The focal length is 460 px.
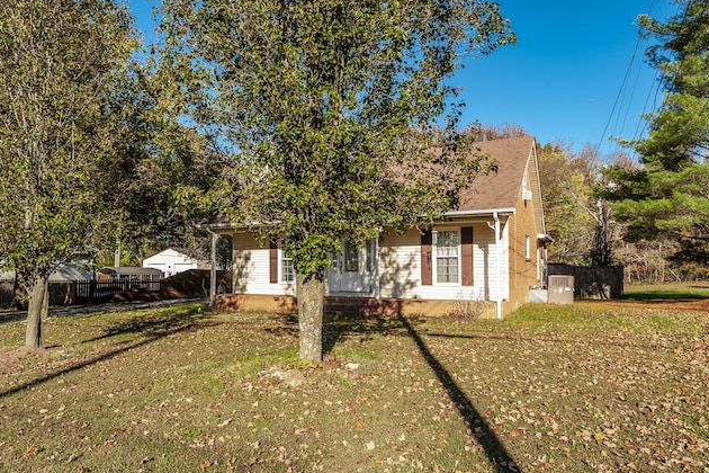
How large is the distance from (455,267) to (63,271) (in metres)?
23.6

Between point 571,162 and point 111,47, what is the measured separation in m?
38.4

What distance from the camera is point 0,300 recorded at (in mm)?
22625

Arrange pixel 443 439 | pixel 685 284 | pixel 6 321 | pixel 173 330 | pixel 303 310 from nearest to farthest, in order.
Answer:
1. pixel 443 439
2. pixel 303 310
3. pixel 173 330
4. pixel 6 321
5. pixel 685 284

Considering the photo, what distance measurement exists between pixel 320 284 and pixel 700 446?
15.6 ft

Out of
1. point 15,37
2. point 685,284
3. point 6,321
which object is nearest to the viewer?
point 15,37

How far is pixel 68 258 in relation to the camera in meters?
8.93

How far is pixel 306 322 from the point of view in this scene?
6.88 metres

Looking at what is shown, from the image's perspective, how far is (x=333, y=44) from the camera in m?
6.23

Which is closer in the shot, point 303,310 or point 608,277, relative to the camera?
point 303,310

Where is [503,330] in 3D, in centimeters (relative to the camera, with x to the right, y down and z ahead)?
(347, 218, 1068)

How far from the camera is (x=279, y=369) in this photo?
6809 mm

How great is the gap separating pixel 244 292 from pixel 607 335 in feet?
37.9

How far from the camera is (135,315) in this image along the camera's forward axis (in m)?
14.8

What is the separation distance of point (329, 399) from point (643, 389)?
4.20m

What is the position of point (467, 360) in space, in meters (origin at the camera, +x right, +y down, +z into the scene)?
(1.90, 2.09, 7.73)

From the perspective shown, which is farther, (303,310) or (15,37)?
(15,37)

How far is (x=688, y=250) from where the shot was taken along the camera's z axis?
17.3 metres

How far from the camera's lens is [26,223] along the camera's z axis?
8469mm

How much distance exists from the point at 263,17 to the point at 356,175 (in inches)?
93.6

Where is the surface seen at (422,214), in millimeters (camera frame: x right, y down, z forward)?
(1028, -332, 6938)

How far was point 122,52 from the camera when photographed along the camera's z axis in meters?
9.76

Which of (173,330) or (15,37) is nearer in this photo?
(15,37)
